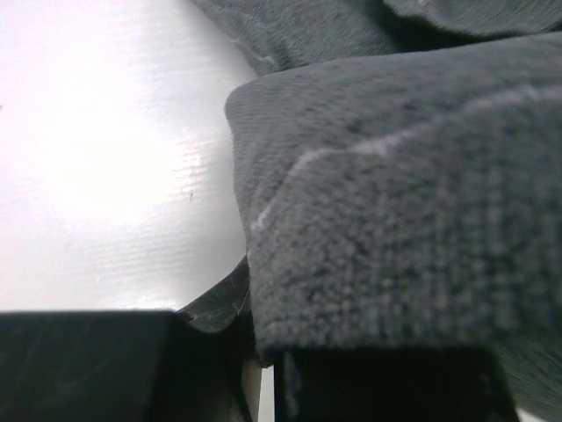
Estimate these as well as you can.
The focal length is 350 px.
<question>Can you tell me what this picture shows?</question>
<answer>A close-up of folded dark grey cloth over a shiny pale surface, with dark gripper parts along the bottom edge.</answer>
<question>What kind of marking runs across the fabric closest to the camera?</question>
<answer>a pale, uneven line</answer>
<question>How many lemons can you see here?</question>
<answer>none</answer>
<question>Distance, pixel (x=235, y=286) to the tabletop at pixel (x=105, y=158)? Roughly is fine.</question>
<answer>approx. 124 mm</answer>
